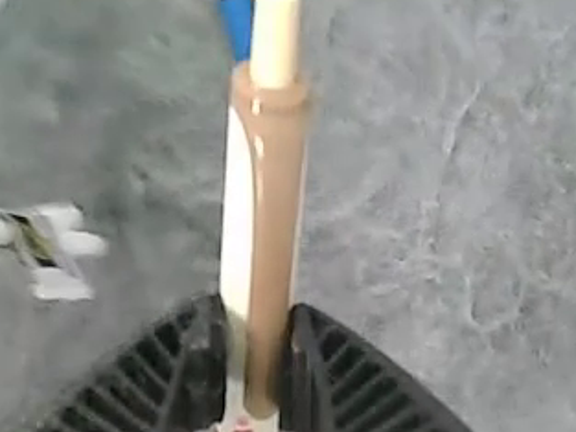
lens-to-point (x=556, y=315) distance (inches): 13
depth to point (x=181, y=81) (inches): 13
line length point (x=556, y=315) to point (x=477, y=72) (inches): 4
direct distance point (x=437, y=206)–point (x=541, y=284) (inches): 2
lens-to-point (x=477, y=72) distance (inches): 13
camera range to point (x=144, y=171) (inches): 13
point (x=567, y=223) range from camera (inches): 13
